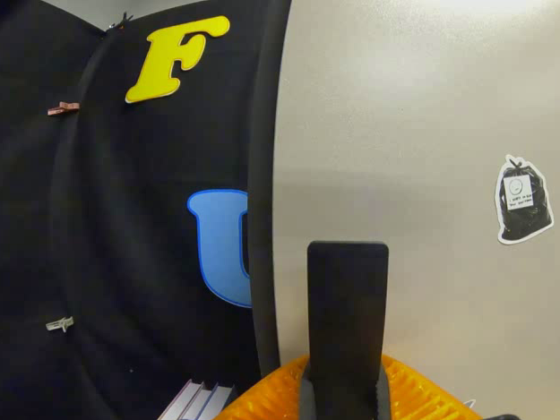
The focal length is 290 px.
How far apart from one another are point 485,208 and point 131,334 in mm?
911

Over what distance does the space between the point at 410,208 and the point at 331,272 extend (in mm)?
60

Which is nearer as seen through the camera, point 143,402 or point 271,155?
point 271,155

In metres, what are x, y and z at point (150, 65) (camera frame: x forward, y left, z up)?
(0.698, 0.403, 0.478)

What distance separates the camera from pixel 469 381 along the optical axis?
0.12 meters

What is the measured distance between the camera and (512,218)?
0.12 m

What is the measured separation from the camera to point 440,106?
0.13 metres

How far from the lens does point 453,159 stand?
0.412 feet

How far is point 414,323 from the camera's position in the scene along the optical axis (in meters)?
0.13

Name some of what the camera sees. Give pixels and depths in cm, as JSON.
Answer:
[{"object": "shoe cabinet door", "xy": [447, 132], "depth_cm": 12.6}, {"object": "black bag-shaped sticker", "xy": [523, 201], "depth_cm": 11.6}]

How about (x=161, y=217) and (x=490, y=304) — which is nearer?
(x=490, y=304)

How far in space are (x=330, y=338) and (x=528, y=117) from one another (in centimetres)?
16.9

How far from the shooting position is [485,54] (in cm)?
11.8

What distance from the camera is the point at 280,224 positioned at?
0.14m

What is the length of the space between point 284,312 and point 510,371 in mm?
158

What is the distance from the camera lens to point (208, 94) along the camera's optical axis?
67.6 centimetres

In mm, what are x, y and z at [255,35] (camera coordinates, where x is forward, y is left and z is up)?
(671, 100, 546)

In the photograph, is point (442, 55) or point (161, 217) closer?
point (442, 55)
